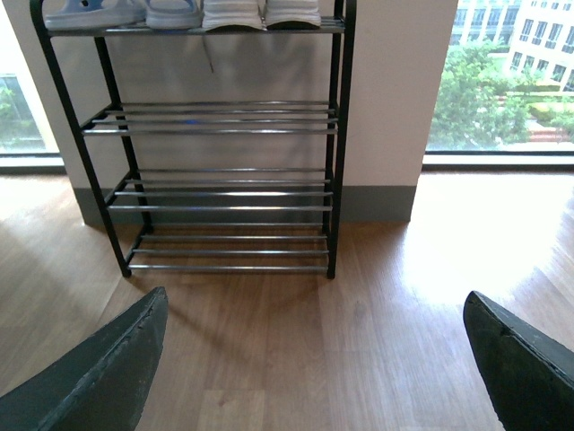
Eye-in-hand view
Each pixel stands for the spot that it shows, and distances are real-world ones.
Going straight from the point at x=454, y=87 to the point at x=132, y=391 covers 1302 millimetres.
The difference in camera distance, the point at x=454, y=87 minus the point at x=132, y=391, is 1070 millimetres.
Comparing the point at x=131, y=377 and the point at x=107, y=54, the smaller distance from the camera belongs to the point at x=131, y=377.
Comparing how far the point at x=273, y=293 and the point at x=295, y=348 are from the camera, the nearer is the point at x=295, y=348.
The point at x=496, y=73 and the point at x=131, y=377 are 1366 millimetres apart.
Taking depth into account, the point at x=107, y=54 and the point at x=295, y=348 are 711 millimetres apart.
